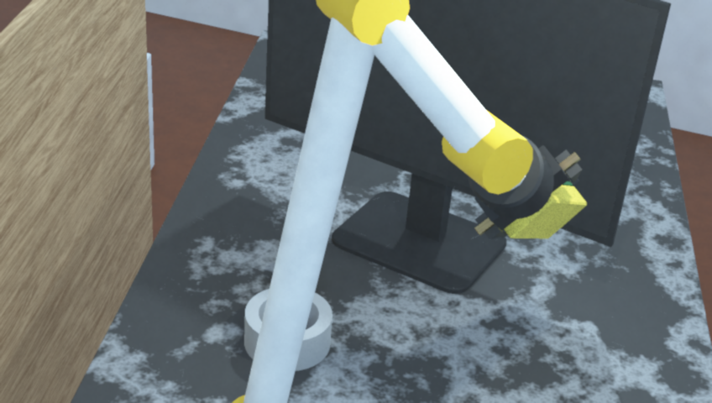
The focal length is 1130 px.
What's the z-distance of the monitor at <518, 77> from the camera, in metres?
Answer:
1.44
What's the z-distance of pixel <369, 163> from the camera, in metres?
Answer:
1.83
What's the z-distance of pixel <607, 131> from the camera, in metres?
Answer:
1.41
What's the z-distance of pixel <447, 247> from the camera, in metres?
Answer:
1.63
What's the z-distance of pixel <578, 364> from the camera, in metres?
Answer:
1.45
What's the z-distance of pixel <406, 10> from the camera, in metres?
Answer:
0.94
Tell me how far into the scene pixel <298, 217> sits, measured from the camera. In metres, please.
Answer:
1.02
